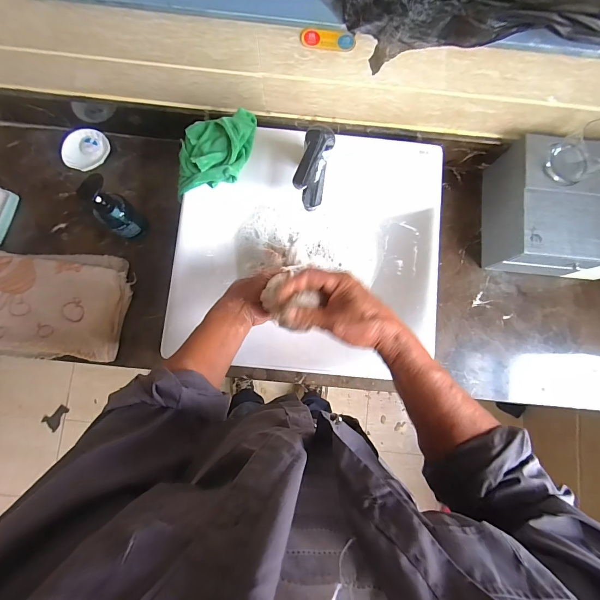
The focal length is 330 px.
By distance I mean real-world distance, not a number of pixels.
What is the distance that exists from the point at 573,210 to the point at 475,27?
0.393 metres

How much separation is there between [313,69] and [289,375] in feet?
1.848

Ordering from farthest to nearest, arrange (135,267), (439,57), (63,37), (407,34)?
(135,267), (63,37), (439,57), (407,34)

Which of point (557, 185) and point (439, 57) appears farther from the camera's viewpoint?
point (557, 185)

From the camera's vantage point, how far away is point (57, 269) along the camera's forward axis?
2.344ft

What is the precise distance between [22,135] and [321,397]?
1.212 metres

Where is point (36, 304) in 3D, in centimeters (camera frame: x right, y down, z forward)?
(-56.8, 1.0, 71.0)

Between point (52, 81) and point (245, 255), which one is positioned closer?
point (245, 255)

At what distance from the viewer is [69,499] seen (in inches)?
10.11

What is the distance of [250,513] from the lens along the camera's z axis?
20.4 centimetres

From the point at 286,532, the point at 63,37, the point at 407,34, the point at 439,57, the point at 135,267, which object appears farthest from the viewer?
the point at 135,267

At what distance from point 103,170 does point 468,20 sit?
2.483ft

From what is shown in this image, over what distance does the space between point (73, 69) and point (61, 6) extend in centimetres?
28.8

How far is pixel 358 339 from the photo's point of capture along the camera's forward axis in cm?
37.7

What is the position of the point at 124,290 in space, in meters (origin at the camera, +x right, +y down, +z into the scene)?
(-0.377, -0.021, 0.707)

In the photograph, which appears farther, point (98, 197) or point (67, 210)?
point (67, 210)

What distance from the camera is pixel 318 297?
399mm

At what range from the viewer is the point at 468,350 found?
70.8 centimetres

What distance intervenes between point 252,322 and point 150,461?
23.3cm

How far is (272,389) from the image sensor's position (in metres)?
1.367

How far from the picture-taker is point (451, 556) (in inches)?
8.12

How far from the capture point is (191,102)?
0.659 m

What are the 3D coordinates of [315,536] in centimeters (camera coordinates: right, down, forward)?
(1.1, 16.7, 23.3)
